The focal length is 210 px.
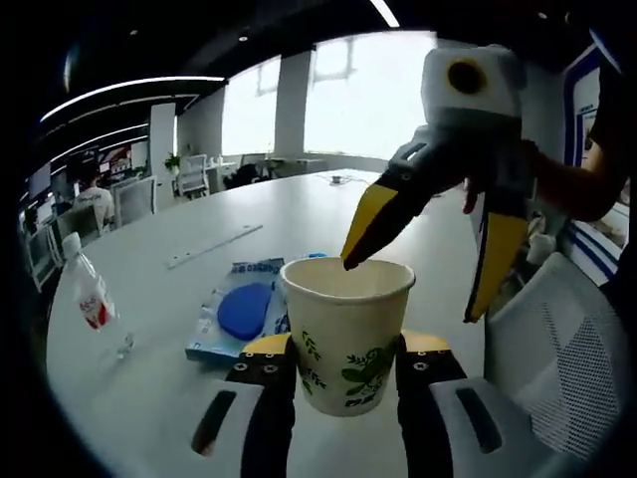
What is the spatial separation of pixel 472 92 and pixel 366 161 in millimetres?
2472

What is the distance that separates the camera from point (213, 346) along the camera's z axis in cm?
19.7

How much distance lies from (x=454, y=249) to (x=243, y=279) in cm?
50.9

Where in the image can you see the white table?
(149, 388)

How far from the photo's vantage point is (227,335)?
0.737 feet

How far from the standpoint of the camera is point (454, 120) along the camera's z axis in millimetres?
106

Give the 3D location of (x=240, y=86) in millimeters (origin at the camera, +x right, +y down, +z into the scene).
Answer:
(-1949, -3144, 2926)

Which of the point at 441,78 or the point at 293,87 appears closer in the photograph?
the point at 441,78

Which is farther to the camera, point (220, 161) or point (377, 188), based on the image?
point (220, 161)

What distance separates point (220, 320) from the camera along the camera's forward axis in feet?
0.79

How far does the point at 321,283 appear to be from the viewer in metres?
0.12

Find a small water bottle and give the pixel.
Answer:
[90, 299]

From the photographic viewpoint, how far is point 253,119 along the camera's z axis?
3.04m

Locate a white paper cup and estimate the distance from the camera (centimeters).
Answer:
(348, 334), 7.6 centimeters

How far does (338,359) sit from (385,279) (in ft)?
0.17

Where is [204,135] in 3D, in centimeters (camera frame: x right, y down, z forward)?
(-317.9, -259.2, 373.2)

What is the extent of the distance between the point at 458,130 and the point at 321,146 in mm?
2850

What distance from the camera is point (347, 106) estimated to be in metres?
2.25

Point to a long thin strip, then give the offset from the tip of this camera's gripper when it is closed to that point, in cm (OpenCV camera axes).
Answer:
(214, 244), offset (-30.5, -5.4, 33.1)

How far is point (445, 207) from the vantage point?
0.94 m

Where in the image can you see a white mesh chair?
(557, 368)

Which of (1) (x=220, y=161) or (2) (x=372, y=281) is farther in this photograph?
(1) (x=220, y=161)

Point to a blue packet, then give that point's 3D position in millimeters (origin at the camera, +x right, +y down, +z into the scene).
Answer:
(245, 309), at (-131, 88, 265)
